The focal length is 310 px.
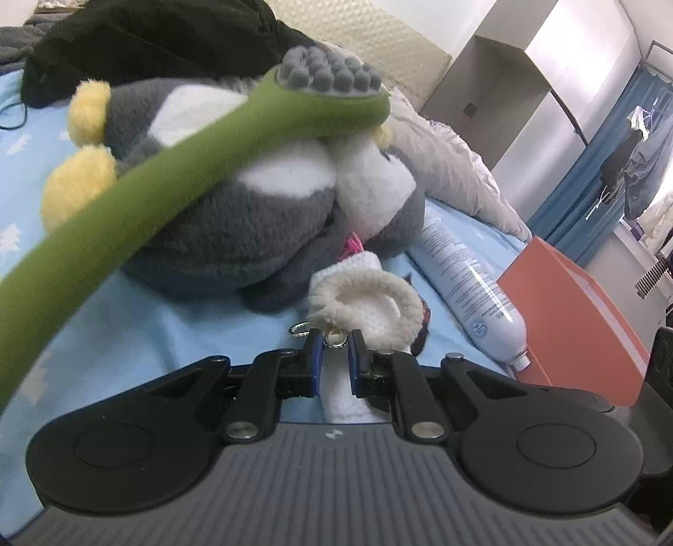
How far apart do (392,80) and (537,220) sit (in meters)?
1.545

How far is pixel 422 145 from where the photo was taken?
52.2 cm

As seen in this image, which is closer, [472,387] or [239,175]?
[472,387]

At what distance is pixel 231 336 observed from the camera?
16.9 cm

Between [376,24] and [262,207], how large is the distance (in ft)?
5.904

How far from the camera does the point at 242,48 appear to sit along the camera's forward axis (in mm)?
325

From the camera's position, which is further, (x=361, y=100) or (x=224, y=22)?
(x=224, y=22)

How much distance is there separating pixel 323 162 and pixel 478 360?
233 millimetres

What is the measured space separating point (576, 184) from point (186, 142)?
262.0cm

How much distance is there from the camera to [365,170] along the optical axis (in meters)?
0.226

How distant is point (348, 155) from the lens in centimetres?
22.2

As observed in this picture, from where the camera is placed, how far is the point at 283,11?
122.4 cm

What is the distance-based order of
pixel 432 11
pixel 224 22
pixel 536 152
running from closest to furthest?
pixel 224 22, pixel 432 11, pixel 536 152

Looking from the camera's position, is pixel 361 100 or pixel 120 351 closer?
pixel 120 351

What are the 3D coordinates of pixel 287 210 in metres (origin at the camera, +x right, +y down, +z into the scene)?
(-0.027, -0.029, 0.170)

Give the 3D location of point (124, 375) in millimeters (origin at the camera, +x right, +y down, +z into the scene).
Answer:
(-100, 53, 117)

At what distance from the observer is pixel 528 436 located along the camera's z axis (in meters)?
0.051

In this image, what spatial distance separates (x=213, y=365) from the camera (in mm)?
90

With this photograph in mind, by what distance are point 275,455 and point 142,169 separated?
0.364ft

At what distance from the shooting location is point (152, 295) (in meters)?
0.144

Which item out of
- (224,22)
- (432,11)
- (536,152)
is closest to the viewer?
(224,22)

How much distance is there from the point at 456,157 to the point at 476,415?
60.4 cm

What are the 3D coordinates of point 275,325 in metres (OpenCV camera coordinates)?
(-0.038, 0.039, 0.193)
